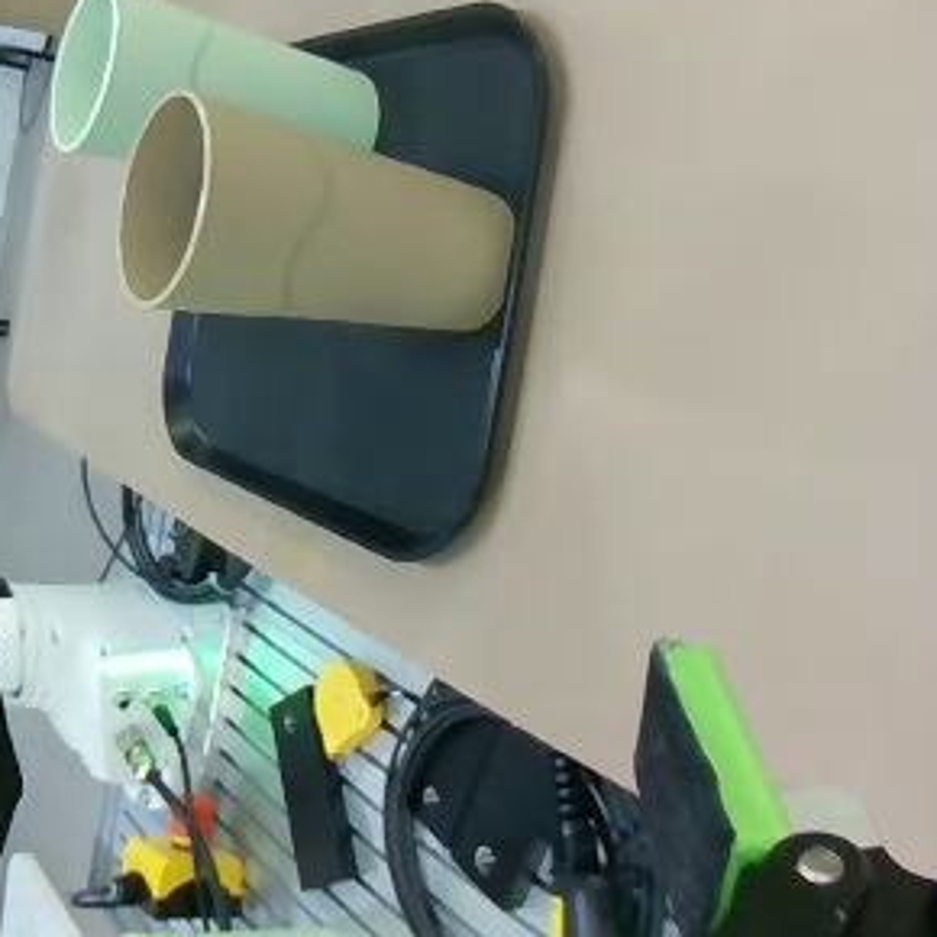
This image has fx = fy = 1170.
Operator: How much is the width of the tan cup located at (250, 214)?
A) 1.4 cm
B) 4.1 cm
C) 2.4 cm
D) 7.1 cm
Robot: D
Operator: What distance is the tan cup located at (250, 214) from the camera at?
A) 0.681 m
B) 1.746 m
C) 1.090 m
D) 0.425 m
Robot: D
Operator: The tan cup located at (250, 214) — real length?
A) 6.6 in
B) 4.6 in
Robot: A
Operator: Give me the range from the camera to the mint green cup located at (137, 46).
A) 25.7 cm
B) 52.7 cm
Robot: B
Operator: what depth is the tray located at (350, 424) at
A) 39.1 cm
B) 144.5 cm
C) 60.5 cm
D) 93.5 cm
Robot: C
